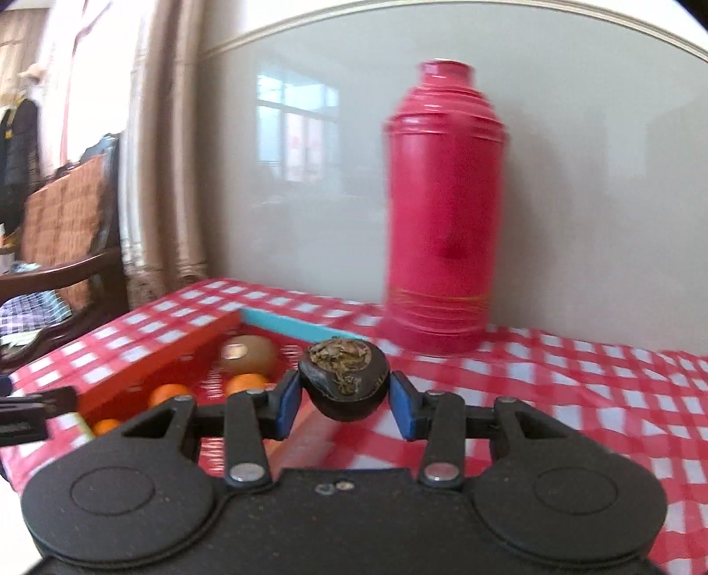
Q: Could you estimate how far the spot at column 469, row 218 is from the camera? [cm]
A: 33.6
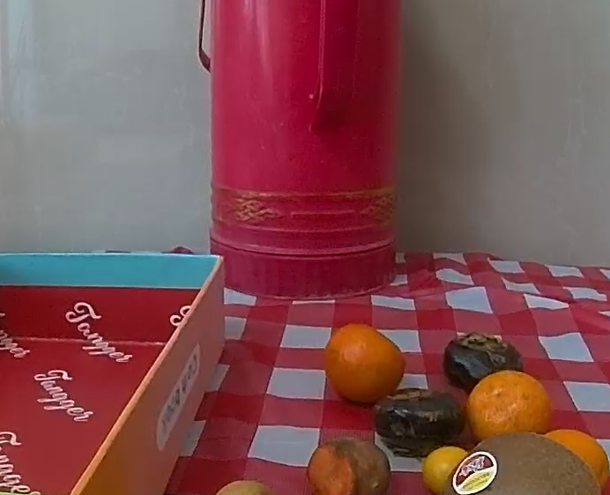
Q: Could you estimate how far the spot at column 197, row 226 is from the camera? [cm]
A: 64.6
